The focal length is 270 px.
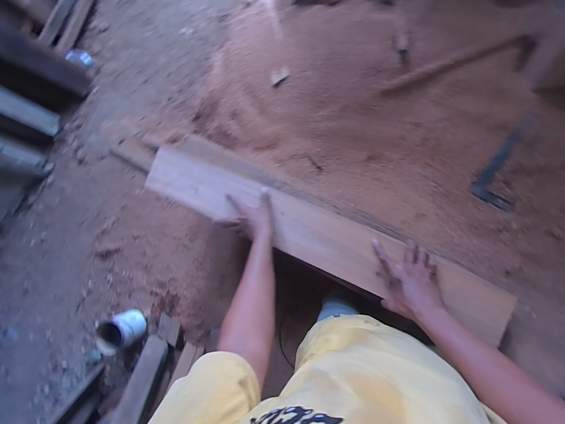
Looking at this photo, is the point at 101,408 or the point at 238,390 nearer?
the point at 238,390

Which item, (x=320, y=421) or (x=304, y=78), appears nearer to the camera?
(x=320, y=421)

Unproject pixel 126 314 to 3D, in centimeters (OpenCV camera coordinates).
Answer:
(-86.0, 56.5, 147.2)

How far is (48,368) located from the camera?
1.532 metres

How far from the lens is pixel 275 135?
947mm

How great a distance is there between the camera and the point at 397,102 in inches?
31.77

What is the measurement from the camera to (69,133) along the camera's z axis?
64.92 inches

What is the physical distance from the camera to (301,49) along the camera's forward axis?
95.2 centimetres

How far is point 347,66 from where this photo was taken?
840 millimetres

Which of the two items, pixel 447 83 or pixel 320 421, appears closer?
pixel 320 421

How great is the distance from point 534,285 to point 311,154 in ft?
2.349

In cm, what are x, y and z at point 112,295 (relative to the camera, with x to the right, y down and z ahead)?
(-96.6, 47.6, 151.0)

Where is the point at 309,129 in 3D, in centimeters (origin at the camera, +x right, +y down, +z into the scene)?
(9.2, -27.8, 89.5)

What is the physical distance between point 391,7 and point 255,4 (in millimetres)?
802

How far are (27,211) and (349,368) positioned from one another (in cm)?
207.6

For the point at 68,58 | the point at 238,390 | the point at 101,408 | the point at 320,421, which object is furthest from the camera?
the point at 68,58

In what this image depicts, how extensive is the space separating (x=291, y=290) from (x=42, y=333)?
146.1cm

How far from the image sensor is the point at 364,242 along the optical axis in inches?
25.53

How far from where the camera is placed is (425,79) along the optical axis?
30.61 inches

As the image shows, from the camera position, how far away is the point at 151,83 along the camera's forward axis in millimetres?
1620

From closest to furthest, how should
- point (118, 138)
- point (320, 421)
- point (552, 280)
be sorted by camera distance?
1. point (320, 421)
2. point (552, 280)
3. point (118, 138)

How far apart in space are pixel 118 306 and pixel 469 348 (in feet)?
5.489

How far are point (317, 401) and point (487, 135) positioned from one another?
0.842 meters
